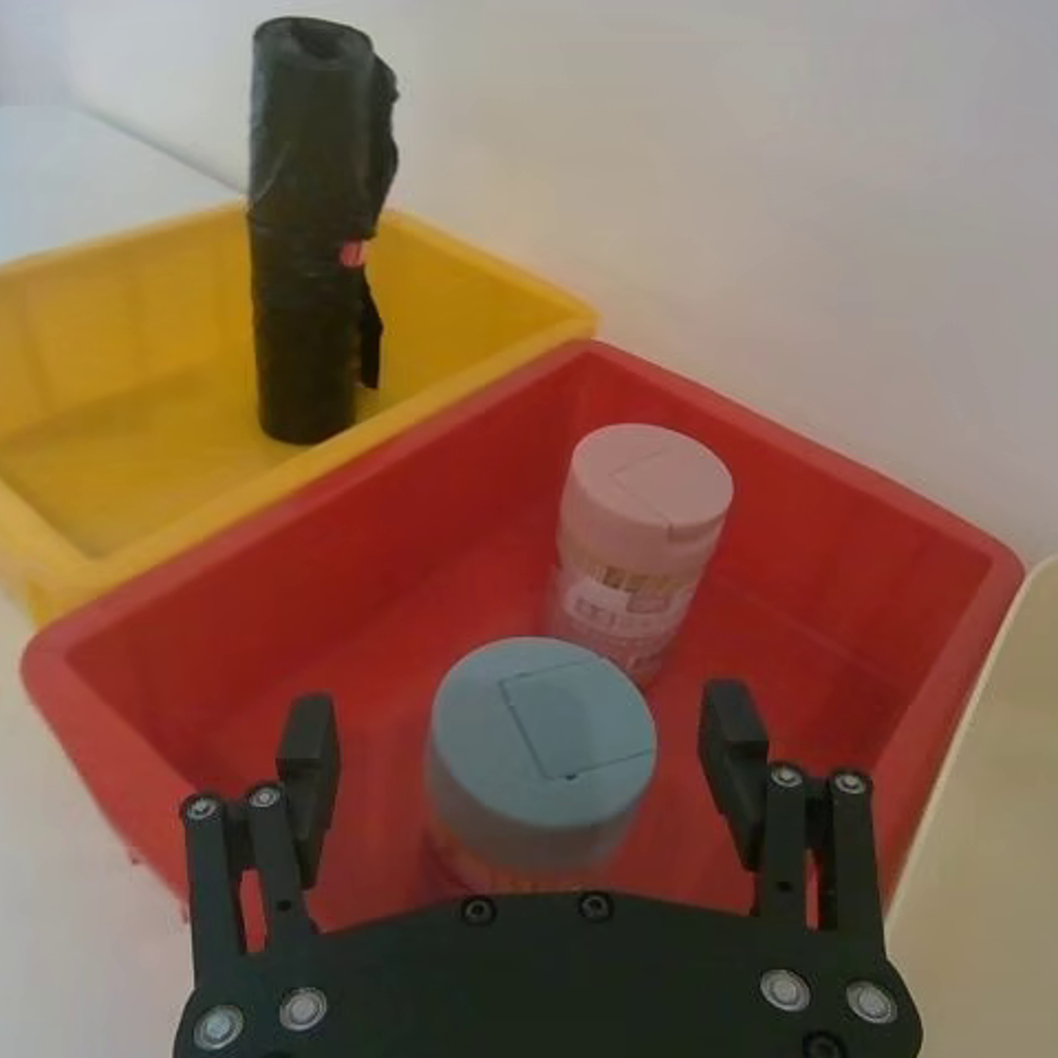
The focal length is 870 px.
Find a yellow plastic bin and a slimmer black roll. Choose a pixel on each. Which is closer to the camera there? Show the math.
Yellow plastic bin: pixel (56, 402), depth ≈ 36.8 cm
Slimmer black roll: pixel (320, 89), depth ≈ 28.1 cm
Comparison: 28.1 < 36.8
Closer to the camera: slimmer black roll
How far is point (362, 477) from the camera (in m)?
0.265
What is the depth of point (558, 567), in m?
0.277
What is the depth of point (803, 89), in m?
0.340
